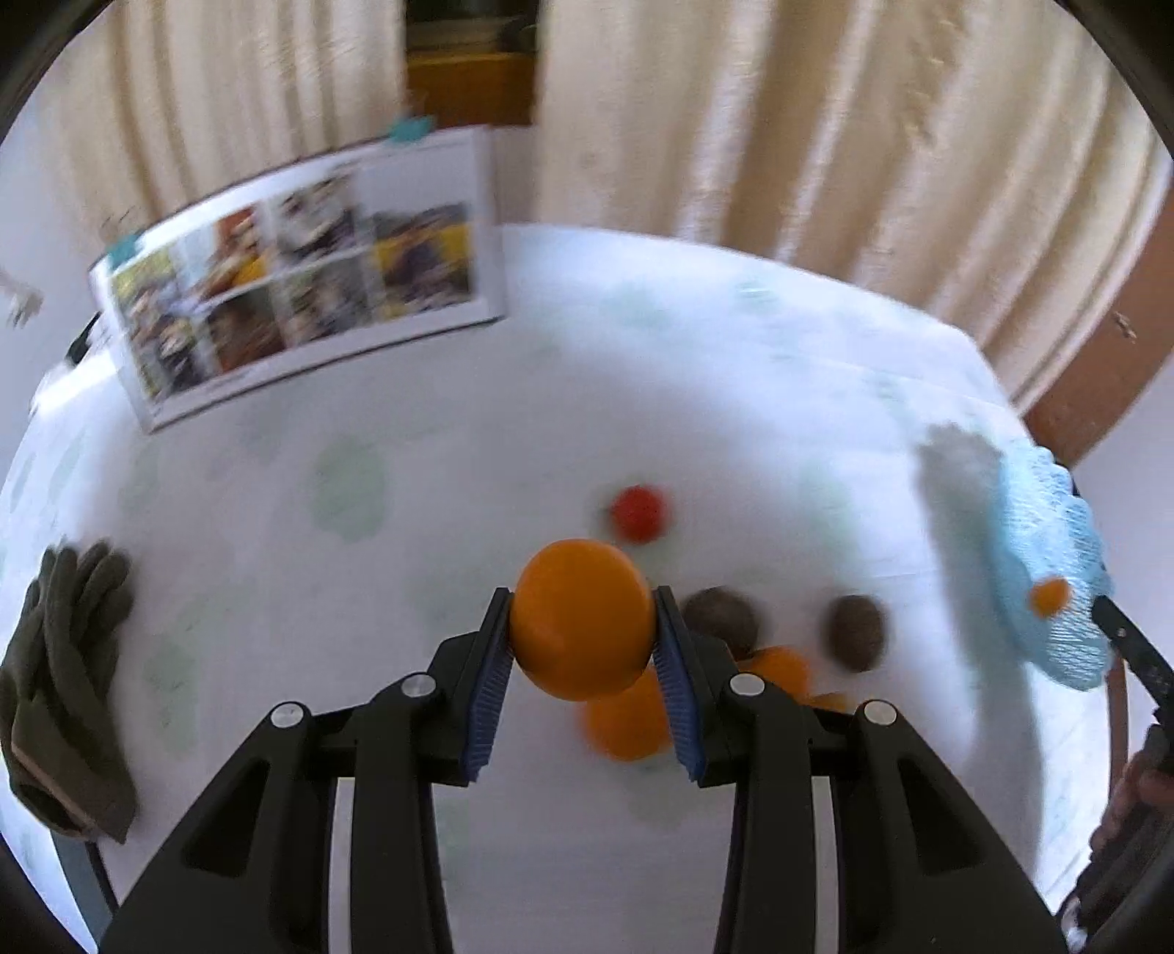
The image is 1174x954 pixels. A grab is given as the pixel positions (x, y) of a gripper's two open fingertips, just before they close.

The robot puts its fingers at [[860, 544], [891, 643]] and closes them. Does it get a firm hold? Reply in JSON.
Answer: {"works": false, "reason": "misses"}

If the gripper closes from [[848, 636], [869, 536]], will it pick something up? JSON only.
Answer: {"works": false, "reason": "finger_hits_object"}

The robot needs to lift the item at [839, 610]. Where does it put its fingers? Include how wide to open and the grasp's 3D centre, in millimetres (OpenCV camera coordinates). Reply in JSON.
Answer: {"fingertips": [[838, 582], [864, 691]], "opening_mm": 62, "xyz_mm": [142, 79, 199]}

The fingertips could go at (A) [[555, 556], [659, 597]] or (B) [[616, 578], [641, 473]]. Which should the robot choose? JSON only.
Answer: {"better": "B", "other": "misses"}

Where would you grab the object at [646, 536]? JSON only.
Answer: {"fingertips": [[591, 504], [679, 543]]}

